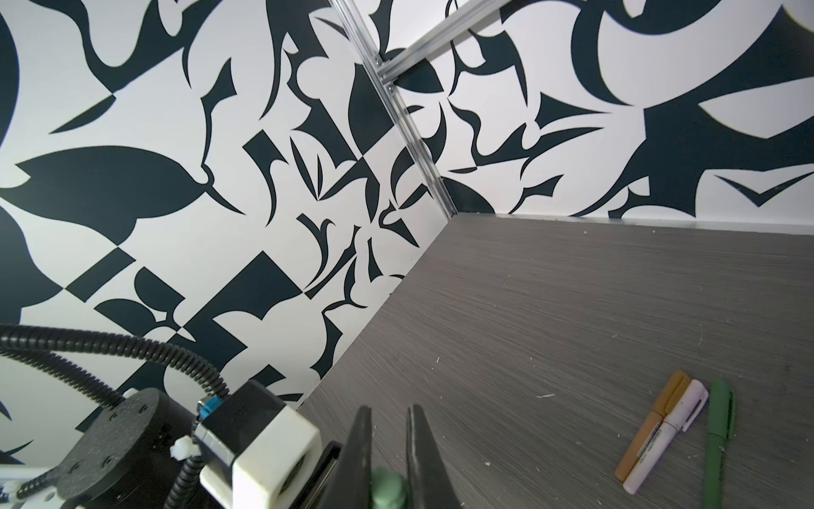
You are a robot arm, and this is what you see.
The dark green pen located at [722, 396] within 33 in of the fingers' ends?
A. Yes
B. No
A
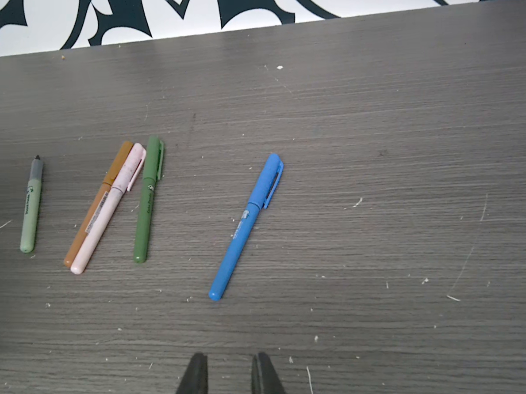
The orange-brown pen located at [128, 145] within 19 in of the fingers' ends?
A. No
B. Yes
B
